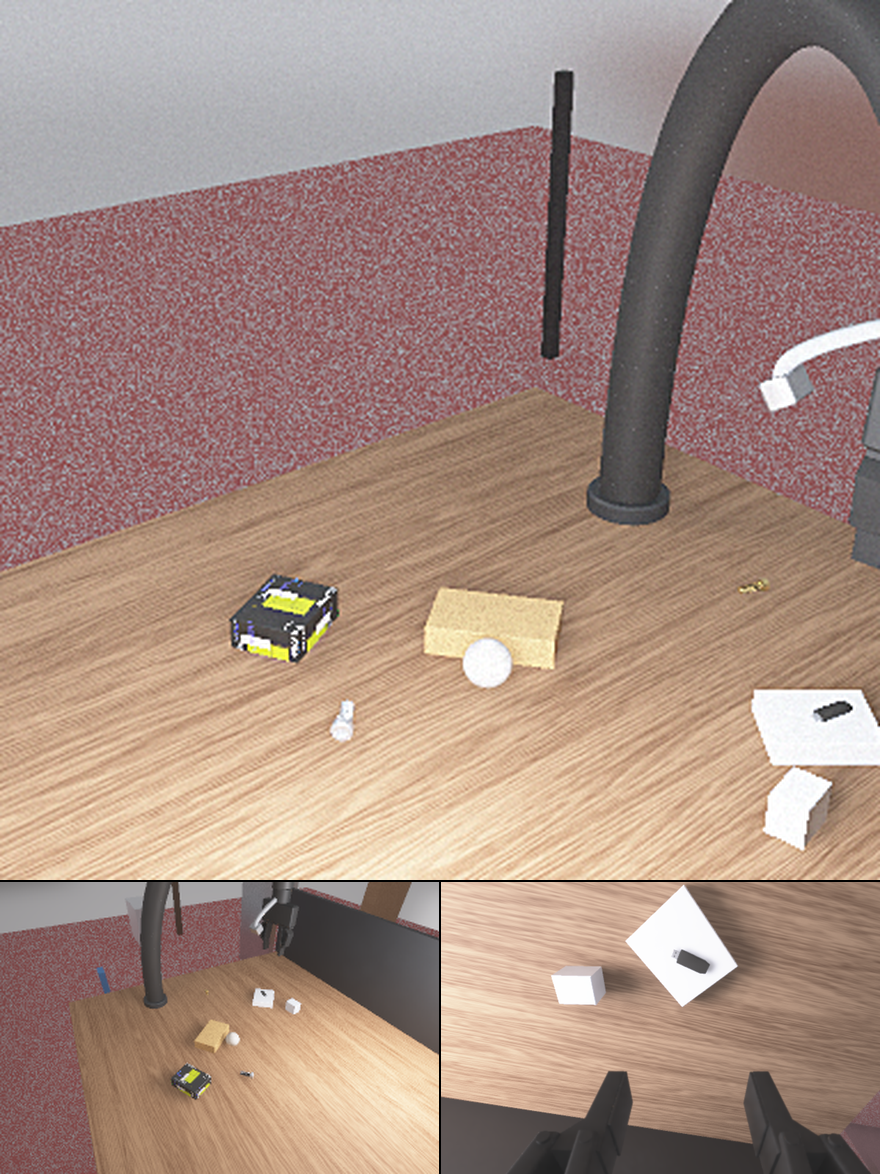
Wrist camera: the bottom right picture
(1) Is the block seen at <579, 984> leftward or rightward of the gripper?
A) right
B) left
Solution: B
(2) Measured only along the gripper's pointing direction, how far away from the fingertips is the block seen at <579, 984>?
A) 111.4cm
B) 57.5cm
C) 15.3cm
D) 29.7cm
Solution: C
